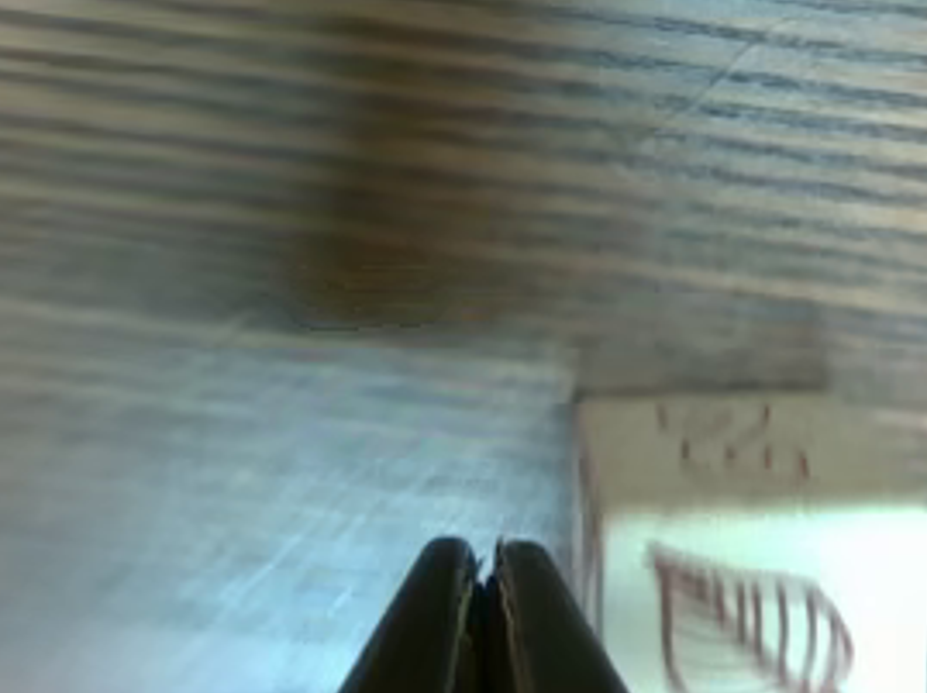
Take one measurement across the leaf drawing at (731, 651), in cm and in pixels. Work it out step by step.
True span ≈ 1.7 cm
Edges: (664, 637), (846, 675)
Span in the image = √((846 − 664)² + (675 − 637)²) = 186 px
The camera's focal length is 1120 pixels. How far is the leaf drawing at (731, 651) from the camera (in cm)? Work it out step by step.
Distance from the camera = focal length × true span / span in the image = 1120 × 1.7 / 186 = 10.2 cm
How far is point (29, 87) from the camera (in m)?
0.120
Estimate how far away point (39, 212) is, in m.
0.123
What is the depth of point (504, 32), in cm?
12.0
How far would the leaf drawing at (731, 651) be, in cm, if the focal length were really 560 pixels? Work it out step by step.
Distance from the camera = focal length × true span / span in the image = 560 × 1.7 / 186 = 5.1 cm
